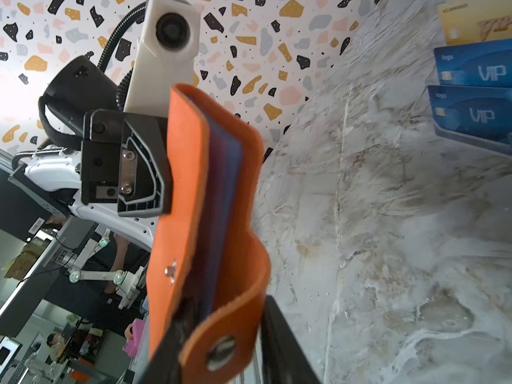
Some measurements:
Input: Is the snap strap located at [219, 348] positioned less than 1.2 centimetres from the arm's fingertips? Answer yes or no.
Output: No.
